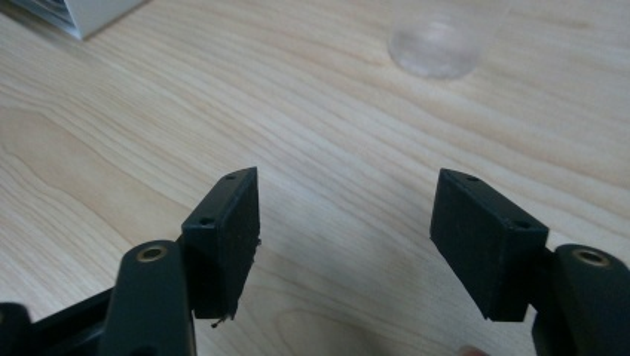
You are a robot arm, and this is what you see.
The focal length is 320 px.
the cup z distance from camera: 15.6 cm
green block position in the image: not in frame
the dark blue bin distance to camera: no dark blue bin in view
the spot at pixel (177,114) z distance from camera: 15.6 cm
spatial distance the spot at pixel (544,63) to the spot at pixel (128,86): 22.0 cm
